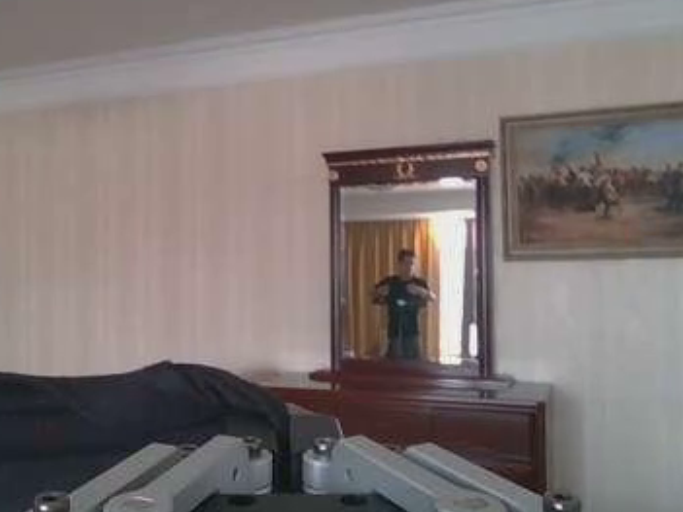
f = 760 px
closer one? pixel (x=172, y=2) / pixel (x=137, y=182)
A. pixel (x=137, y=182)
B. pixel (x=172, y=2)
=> B.
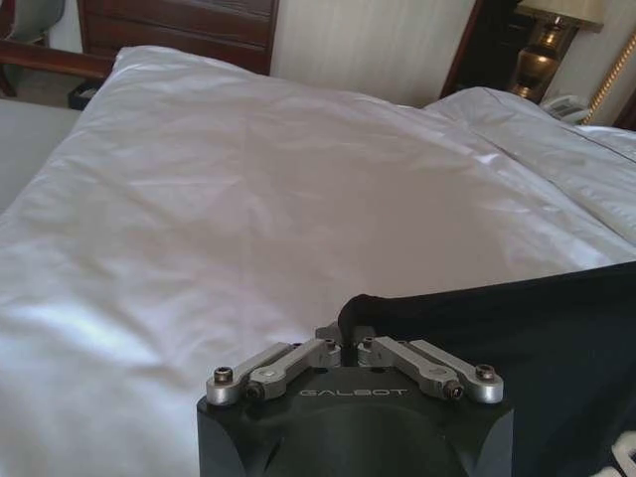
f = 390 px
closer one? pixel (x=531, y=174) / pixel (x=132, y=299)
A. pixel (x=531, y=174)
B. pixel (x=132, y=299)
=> B.
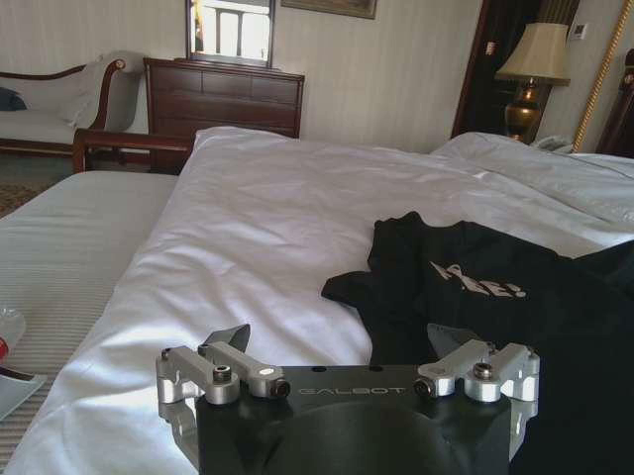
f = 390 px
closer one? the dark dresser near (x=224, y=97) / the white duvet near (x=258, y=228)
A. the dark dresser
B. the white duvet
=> B.
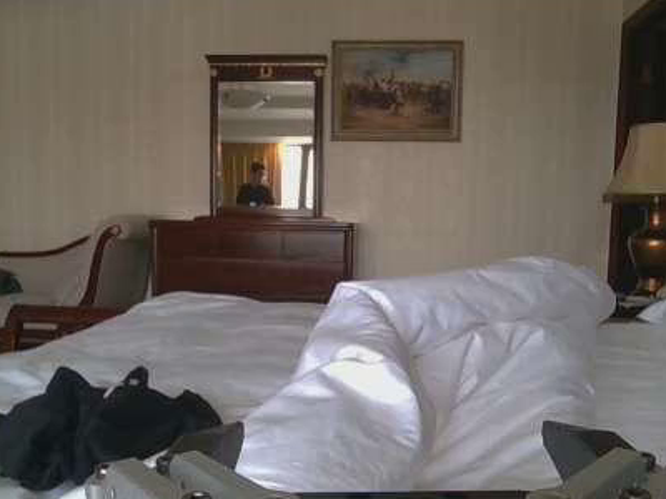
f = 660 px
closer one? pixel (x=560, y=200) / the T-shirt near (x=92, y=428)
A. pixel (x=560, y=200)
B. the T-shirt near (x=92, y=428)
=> B.
